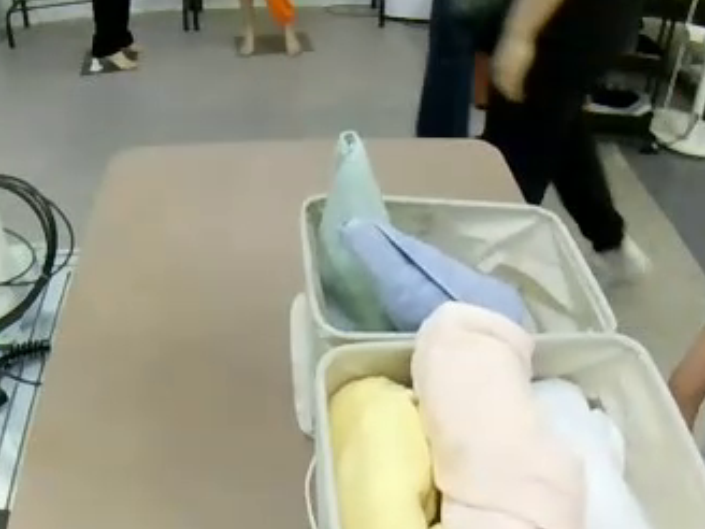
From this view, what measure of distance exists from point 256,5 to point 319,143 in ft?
10.263

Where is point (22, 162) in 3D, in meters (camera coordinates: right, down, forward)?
(-1.290, -0.433, 2.891)

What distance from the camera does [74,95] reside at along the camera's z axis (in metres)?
3.387

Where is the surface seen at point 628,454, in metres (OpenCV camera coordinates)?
(0.244, 0.162, 0.643)

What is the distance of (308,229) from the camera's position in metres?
0.771

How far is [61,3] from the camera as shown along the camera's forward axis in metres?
4.019

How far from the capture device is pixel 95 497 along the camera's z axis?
2.141ft

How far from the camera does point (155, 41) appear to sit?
390.8cm

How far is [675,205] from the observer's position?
281.4 centimetres

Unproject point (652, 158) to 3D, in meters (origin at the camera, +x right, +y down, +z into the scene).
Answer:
(1.244, -0.471, 3.098)

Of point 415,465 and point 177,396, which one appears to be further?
point 177,396

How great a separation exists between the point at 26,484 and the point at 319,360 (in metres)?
0.297

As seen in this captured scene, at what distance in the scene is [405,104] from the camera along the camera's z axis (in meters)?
3.312

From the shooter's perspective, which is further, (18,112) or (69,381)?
(18,112)

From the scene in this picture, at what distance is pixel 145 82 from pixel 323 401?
3201 mm

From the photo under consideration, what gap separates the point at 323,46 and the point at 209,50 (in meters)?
0.568

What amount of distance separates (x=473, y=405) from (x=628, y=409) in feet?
0.593

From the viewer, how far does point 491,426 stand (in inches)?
21.21

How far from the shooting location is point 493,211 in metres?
0.838

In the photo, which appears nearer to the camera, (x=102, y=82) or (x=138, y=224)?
(x=138, y=224)

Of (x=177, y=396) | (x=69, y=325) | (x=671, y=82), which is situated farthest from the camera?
(x=671, y=82)

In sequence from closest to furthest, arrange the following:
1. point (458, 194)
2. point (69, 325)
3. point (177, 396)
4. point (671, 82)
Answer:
point (177, 396), point (69, 325), point (458, 194), point (671, 82)

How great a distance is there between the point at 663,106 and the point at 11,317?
2.979 m
